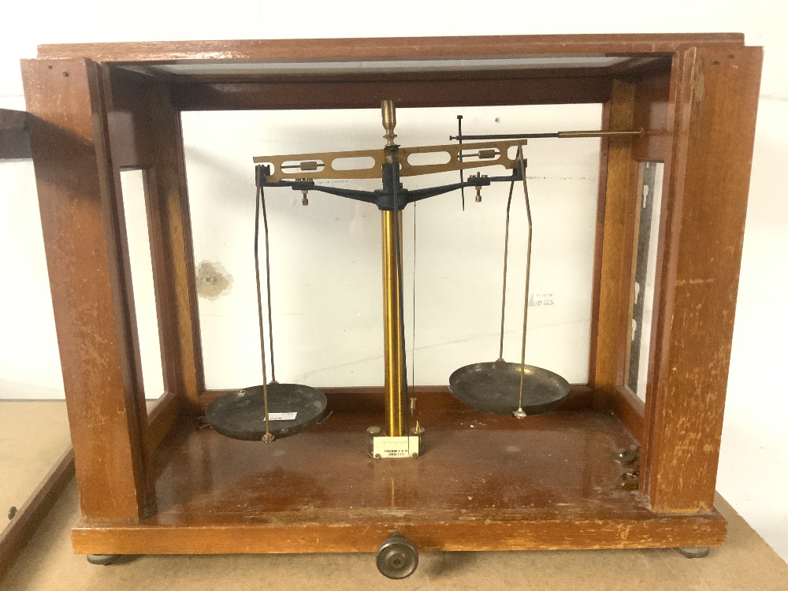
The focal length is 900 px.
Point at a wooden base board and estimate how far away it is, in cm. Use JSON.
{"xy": [399, 496], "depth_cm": 60.0}
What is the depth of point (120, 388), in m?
0.55
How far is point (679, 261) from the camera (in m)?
0.54
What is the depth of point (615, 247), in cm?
71.6
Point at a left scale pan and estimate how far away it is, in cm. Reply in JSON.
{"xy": [252, 410], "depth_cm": 64.6}
